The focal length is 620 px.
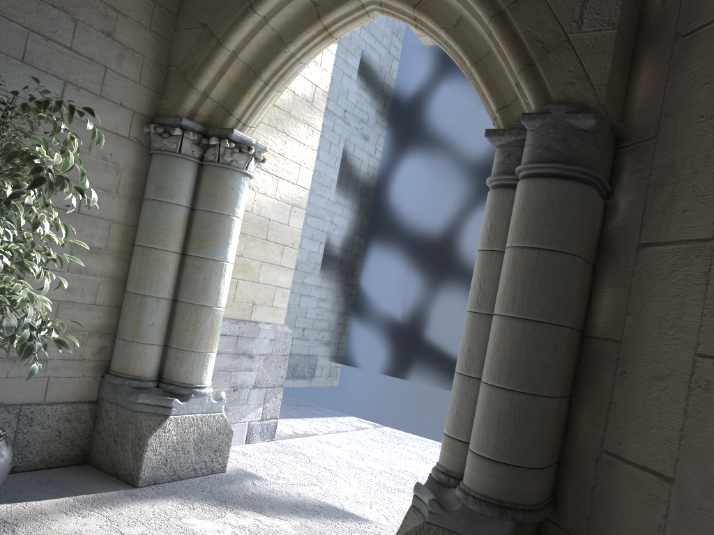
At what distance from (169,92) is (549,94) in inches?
74.4

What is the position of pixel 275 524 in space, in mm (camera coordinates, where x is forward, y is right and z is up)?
(2681, -356, -993)

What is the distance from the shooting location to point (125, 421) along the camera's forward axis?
9.50 feet

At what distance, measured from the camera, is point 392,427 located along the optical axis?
899 cm

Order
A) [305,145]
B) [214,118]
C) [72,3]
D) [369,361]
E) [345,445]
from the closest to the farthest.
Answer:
1. [72,3]
2. [214,118]
3. [305,145]
4. [345,445]
5. [369,361]

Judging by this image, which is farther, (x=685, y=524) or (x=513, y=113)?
(x=513, y=113)

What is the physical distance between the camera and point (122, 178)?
2.97 meters

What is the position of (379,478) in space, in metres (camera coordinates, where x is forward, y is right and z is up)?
(3.74, 0.14, -1.11)

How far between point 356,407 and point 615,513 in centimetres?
758

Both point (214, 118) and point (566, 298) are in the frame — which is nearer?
point (566, 298)

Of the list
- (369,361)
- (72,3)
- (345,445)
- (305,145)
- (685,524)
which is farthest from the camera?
(369,361)

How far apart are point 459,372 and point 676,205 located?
91cm

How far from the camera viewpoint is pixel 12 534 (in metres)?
2.13

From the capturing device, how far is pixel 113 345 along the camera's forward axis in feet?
10.1

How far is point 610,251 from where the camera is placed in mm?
2133

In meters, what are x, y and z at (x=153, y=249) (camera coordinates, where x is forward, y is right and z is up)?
(2.97, -0.98, 0.22)

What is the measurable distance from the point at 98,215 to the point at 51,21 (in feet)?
2.73

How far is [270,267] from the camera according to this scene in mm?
3969

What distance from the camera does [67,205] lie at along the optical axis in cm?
230

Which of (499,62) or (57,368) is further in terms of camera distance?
(57,368)

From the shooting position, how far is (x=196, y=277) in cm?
302

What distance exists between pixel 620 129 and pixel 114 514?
7.83 ft

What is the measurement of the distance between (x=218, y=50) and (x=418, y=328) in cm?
222
